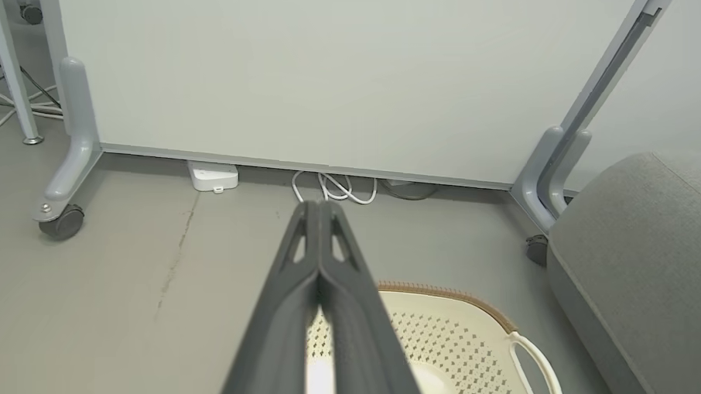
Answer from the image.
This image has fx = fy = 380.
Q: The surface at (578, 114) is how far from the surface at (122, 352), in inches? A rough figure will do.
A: My estimate is 37 in.
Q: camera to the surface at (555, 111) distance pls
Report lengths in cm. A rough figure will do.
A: I'd estimate 80 cm.
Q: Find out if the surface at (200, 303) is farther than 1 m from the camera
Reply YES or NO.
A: NO
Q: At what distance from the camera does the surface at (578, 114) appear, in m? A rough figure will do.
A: That's 0.82 m.
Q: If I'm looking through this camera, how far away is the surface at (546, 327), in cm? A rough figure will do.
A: Somewhere near 71 cm.
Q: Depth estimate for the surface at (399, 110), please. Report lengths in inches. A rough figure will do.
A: Roughly 29 in.
